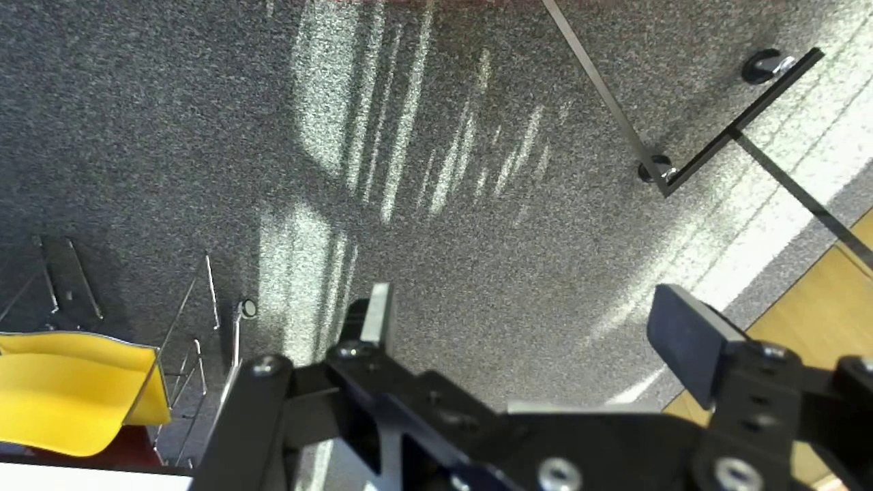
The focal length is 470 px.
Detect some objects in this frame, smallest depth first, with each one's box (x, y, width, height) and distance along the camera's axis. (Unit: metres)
yellow chair: [0, 353, 146, 104]; 1.197 m
black metal wheeled frame: [542, 0, 331, 274]; 1.360 m
yellow chair: [0, 331, 171, 95]; 1.559 m

